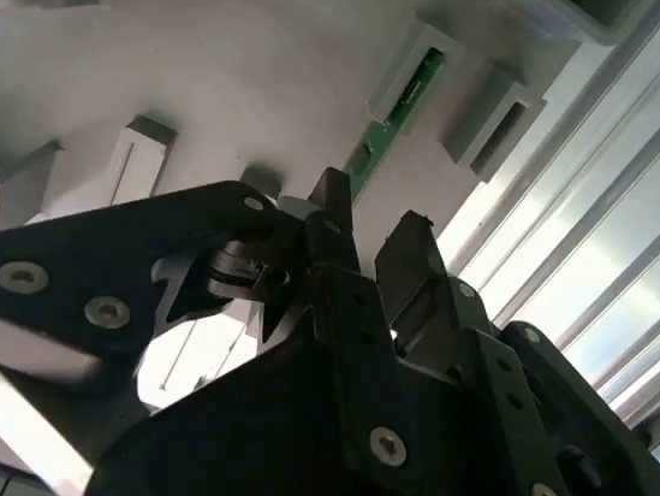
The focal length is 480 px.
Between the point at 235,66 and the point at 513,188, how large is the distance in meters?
0.128

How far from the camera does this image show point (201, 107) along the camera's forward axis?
185 millimetres

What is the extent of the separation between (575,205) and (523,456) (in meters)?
0.171

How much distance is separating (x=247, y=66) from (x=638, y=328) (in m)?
0.236

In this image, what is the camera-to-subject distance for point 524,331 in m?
0.122

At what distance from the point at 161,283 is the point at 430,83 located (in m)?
0.113

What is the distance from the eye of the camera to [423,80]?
0.159 metres

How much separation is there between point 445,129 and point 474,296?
90 millimetres

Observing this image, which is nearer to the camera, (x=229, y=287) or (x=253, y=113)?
(x=229, y=287)

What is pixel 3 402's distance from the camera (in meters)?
0.068

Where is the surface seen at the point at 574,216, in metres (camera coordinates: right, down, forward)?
(0.113, -0.015, 0.216)

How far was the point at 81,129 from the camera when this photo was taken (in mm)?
190

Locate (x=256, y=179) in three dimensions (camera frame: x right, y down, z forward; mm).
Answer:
(-31, -29, 201)

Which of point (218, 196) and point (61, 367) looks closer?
point (61, 367)

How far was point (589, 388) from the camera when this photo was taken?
0.110 metres

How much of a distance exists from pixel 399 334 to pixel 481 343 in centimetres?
3.3

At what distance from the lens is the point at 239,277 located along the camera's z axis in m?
0.111

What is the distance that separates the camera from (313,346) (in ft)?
0.281

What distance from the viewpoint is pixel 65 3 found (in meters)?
0.147

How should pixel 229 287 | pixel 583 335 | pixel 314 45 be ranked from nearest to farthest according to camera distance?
pixel 229 287
pixel 314 45
pixel 583 335

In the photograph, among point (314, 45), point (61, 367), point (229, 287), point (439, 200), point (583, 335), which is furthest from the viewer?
point (583, 335)

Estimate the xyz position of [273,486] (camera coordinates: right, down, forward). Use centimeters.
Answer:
(-0.7, 3.1, 6.1)

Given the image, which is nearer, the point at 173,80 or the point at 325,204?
the point at 325,204
